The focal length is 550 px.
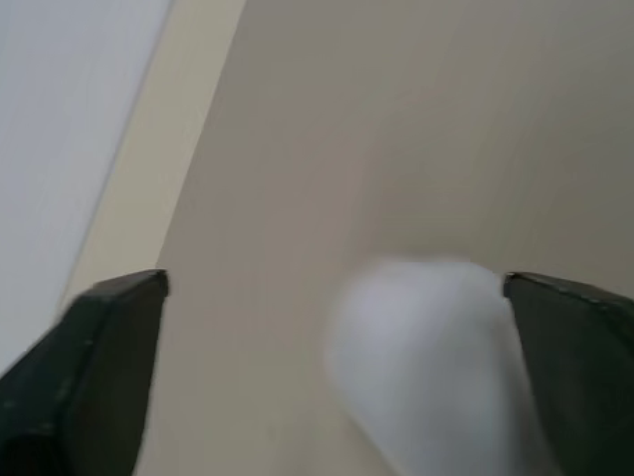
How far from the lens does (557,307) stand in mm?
85

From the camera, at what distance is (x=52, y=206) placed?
538mm

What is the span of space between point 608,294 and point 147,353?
0.069 m

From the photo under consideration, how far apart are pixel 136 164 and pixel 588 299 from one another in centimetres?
46.2

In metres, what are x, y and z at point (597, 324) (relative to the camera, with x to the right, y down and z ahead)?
(0.038, 0.012, 0.075)

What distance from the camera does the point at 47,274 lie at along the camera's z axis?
54.1 cm

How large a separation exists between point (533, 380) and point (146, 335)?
2.53 inches

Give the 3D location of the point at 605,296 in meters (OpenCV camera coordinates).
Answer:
(0.041, 0.008, 0.078)

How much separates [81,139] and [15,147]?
2.42 inches

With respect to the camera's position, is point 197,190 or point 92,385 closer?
point 92,385

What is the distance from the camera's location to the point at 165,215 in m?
0.379

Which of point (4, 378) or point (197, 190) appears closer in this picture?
point (4, 378)

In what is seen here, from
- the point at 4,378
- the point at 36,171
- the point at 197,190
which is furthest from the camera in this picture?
the point at 36,171

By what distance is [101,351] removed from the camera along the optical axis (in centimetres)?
6.6

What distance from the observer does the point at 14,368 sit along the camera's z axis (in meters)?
0.063

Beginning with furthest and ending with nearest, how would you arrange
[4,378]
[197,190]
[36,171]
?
[36,171], [197,190], [4,378]

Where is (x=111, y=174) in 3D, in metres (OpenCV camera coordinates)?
(-0.206, -0.064, 0.539)

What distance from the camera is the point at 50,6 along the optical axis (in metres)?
0.523

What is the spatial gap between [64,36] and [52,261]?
22.6 cm

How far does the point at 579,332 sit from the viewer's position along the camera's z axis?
0.259ft

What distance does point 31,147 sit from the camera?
0.525 meters

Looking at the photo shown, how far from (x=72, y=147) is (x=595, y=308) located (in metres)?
0.558
